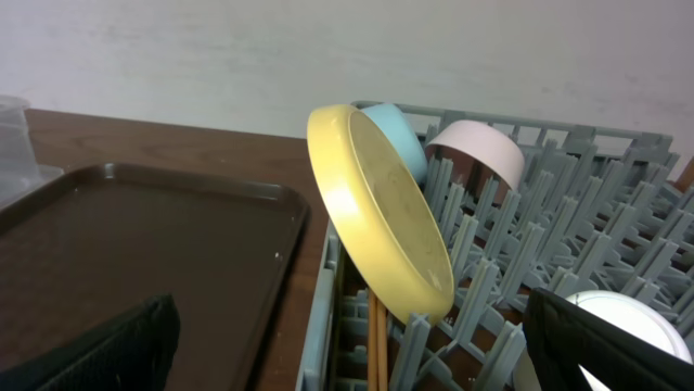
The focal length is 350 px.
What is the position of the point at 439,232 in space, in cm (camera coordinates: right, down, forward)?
(9.5, 3.8, 34.7)

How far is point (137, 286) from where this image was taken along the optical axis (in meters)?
0.304

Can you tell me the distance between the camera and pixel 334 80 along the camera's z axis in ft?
1.827

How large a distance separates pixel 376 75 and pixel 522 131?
0.782ft

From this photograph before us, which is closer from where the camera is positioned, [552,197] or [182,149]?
[552,197]

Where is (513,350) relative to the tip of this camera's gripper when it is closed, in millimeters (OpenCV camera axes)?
(93, 51, 97)

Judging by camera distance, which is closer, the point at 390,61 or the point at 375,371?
the point at 375,371

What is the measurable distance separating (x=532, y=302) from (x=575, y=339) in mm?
17

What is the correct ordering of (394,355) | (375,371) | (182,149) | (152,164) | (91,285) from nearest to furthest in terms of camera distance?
(375,371) < (394,355) < (91,285) < (152,164) < (182,149)

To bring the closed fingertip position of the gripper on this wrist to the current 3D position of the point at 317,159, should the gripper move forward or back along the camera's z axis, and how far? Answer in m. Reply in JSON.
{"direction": "forward", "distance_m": 0.109}

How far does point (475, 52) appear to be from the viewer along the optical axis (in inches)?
20.64

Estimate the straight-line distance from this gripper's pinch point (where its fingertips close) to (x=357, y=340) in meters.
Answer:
0.189

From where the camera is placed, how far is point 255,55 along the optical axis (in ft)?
1.795

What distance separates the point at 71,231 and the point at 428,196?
0.376 meters

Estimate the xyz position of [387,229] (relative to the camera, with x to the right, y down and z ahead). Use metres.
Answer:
(0.024, 0.020, 0.195)

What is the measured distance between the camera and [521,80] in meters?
0.540

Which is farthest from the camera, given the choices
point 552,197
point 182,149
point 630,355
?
point 182,149

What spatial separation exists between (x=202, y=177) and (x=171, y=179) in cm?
3.9

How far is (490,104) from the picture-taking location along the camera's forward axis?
560 mm

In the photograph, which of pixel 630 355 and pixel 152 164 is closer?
pixel 630 355

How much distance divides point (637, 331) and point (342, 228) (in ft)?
0.517

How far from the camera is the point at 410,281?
0.647ft

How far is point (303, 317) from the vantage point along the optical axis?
295 millimetres

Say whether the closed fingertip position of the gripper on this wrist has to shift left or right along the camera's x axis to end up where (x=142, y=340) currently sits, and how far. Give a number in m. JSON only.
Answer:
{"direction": "left", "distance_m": 0.046}

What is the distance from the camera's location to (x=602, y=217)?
17.65 inches

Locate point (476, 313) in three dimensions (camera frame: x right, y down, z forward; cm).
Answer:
(9.7, 8.7, 25.5)

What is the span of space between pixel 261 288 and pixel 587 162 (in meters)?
0.453
